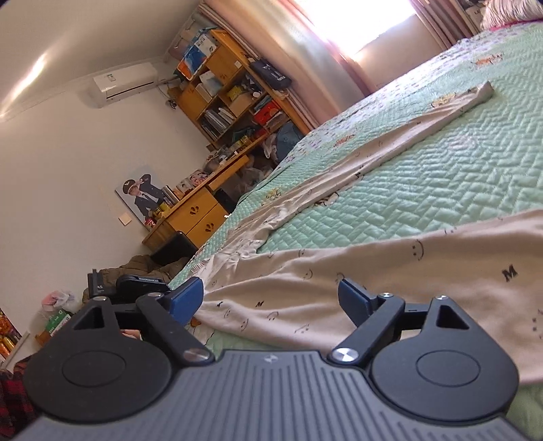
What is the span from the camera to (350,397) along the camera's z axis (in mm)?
42

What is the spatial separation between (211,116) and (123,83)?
3.461 feet

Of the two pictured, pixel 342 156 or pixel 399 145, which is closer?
pixel 399 145

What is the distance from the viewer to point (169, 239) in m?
1.416

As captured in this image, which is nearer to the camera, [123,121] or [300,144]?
[300,144]

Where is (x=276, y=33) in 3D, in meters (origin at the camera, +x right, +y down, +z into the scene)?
(0.045, -1.843, 1.983)

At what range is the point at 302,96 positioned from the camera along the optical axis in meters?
2.259

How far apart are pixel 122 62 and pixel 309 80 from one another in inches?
81.86

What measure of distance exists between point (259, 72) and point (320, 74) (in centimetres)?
57.6

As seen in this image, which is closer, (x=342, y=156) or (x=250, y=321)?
(x=250, y=321)

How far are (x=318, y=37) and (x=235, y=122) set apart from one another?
47.92 inches

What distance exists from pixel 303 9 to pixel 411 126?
7.431 feet

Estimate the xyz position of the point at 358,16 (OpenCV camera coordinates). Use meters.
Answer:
(0.827, -1.966, 1.720)

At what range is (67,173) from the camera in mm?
1522

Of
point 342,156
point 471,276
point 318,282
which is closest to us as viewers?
point 471,276

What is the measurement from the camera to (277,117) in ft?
7.452

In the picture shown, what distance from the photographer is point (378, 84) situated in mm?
1952

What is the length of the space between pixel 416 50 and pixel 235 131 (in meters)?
2.027

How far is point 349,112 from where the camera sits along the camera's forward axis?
131.8cm

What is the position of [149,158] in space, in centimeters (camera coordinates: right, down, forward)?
(-113.7, -59.2, 211.6)

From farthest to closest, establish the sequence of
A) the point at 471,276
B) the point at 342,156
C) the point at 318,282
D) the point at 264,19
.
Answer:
the point at 264,19 > the point at 342,156 > the point at 318,282 > the point at 471,276

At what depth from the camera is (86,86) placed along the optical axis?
179.5 centimetres

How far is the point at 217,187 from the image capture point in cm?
184.1
